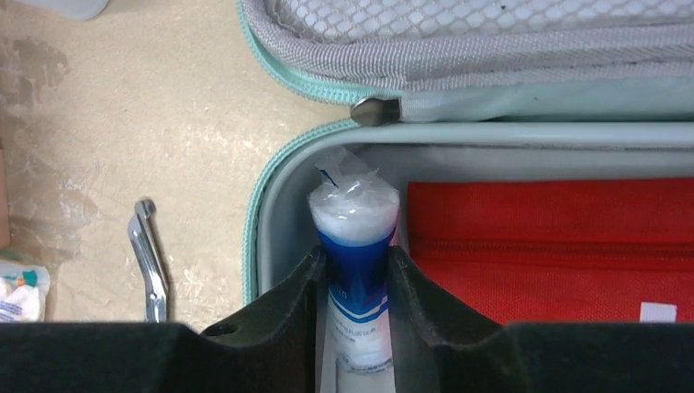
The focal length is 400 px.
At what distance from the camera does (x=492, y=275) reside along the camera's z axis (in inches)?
6.45

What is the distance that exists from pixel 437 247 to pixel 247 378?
0.427 ft

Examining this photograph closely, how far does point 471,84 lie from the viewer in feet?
0.327

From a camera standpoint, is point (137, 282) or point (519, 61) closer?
point (519, 61)

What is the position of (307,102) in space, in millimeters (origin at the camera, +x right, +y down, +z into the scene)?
(-19, -46, 200)

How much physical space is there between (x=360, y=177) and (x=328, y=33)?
4.5cm

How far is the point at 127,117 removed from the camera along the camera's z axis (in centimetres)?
22.6

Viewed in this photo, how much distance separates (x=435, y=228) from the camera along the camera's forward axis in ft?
0.555

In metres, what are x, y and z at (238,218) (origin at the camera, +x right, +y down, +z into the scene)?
(-0.059, 0.012, 0.219)

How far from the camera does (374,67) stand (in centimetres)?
10.3

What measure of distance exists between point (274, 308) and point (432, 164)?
115 mm

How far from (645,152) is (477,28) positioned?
112 mm

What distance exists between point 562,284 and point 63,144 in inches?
10.77

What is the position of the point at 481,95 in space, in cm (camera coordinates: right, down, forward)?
(3.4, -2.5, 10.0)

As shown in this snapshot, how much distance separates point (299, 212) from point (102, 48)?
16.5cm

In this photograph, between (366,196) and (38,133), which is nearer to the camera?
(366,196)

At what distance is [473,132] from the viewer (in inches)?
4.28

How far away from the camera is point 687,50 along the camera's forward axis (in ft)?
0.288

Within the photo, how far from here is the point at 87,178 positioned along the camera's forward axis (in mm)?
238

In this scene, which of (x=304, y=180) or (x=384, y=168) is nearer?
(x=304, y=180)

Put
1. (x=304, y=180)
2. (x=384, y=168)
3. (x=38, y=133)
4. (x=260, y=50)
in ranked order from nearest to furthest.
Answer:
(x=260, y=50), (x=304, y=180), (x=384, y=168), (x=38, y=133)

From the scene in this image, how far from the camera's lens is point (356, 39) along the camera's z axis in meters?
0.107

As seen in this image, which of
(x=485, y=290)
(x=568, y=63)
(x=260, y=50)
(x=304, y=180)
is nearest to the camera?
(x=568, y=63)
